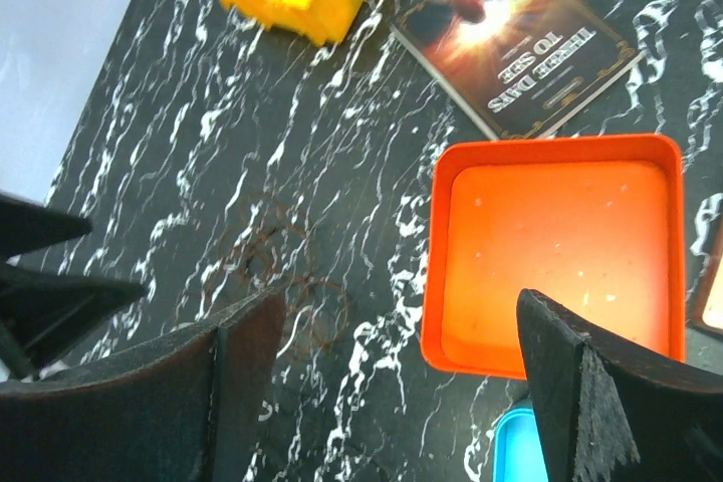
Between the book @ column 524, row 57 and the image centre, which has the larger pixel x-coordinate, the centre or the object? Answer: the object
Which side of centre would the orange tray @ column 556, row 210 appear on in a copy of this photo wrongly mirrored left-to-right once, right or left? Answer: left
Starting at the middle of the photo, does the path to the book @ column 524, row 57 head away from or towards the right border? Answer: towards
